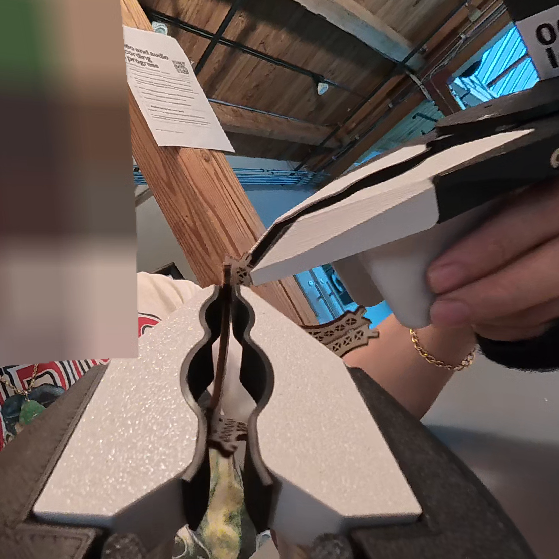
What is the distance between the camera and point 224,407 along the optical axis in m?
0.414

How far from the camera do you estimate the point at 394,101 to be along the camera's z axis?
5.475m

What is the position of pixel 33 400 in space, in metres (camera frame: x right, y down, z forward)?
(-0.205, 0.102, 0.300)

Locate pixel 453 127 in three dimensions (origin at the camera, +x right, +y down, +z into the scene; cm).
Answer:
(7.1, -6.1, 19.1)

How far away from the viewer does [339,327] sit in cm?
15.9

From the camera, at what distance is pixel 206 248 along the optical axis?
3.525 feet

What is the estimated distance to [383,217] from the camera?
0.139m

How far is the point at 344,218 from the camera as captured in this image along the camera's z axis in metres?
0.143

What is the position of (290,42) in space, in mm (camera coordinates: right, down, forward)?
(49, -2138, 4073)

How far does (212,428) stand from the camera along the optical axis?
16.4 centimetres

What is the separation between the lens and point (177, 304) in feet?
1.457

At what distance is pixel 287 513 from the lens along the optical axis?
0.066m
